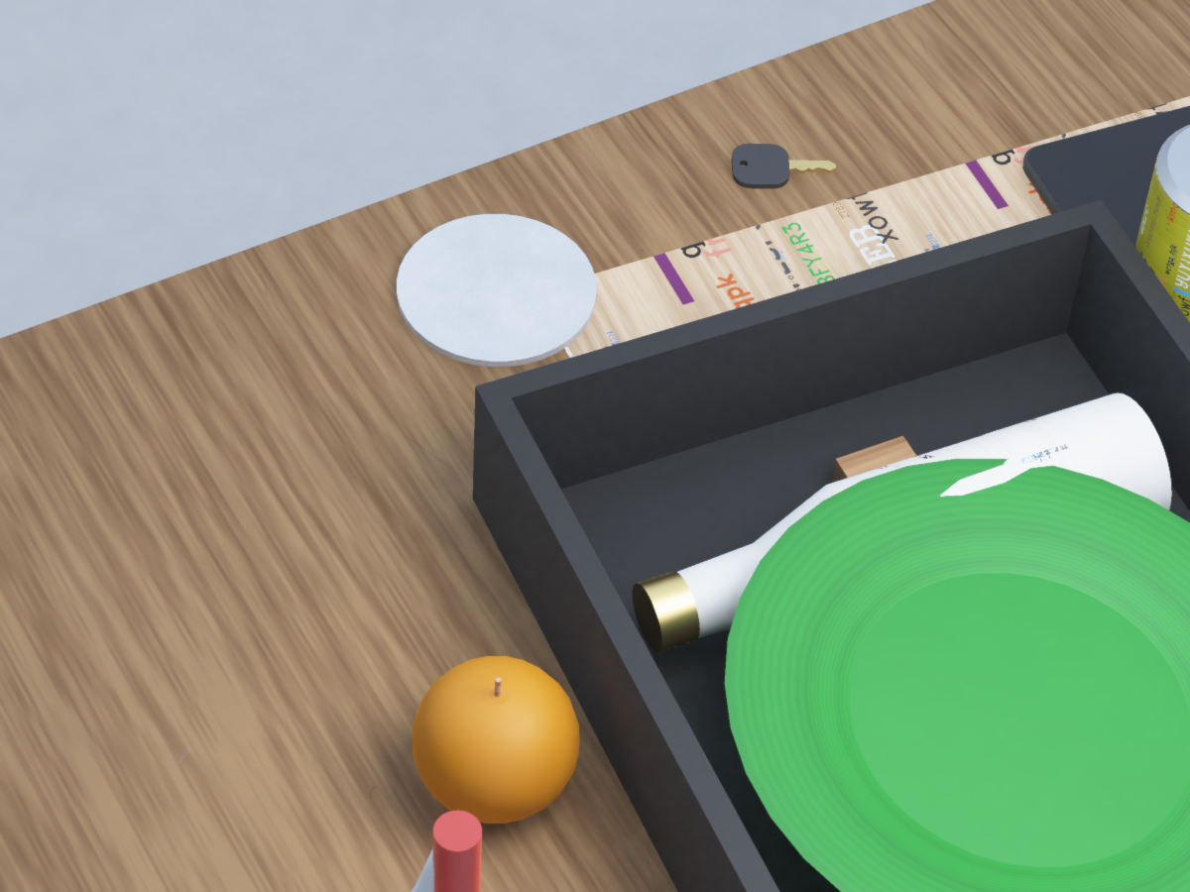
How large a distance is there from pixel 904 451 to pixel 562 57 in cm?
134.2

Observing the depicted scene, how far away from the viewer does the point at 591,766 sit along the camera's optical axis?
1.367 metres

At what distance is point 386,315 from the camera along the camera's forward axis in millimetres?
1521

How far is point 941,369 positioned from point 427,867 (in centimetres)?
68.9

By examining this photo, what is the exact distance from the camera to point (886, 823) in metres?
1.290

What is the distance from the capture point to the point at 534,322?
151.5cm

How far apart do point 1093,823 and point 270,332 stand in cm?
44.6

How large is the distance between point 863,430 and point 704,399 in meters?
0.080

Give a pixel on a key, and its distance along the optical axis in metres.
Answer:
[770,166], 1.588 metres

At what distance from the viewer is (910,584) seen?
1.365m

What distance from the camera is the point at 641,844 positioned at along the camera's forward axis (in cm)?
134.3

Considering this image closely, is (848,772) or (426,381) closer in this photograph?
(848,772)

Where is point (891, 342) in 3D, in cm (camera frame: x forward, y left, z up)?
(147.6, -13.1, 4.6)

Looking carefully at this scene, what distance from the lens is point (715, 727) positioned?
4.518 feet

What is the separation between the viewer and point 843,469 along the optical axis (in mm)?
1446

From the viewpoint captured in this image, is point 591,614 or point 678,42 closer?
point 591,614

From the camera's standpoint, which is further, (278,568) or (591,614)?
(278,568)

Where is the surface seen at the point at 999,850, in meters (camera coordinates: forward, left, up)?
(1.292, -0.157, -0.157)
